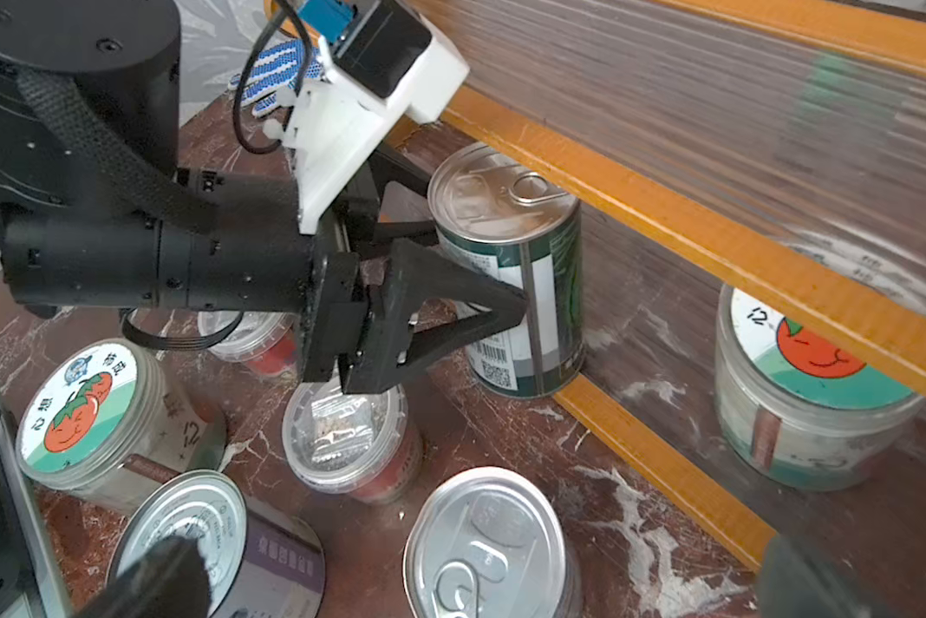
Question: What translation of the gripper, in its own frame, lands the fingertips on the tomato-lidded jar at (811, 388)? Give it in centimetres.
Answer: Right: 12.8 cm; down: 6.6 cm; forward: 11.6 cm

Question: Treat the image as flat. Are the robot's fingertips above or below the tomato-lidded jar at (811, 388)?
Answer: Below

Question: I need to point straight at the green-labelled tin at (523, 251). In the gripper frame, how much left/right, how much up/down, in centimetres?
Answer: Right: 1.8 cm; down: 4.2 cm

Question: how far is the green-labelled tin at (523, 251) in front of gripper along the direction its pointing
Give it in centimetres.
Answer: 17.5 cm

